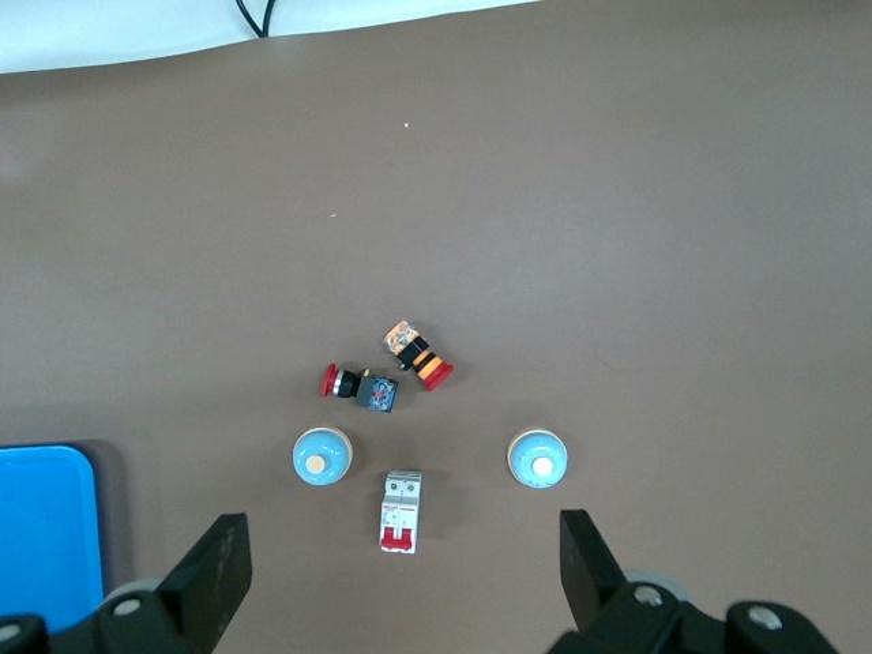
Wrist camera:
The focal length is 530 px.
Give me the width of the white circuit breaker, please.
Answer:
0.036 meters
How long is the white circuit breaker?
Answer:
0.079 meters
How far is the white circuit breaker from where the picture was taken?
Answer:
0.525 meters
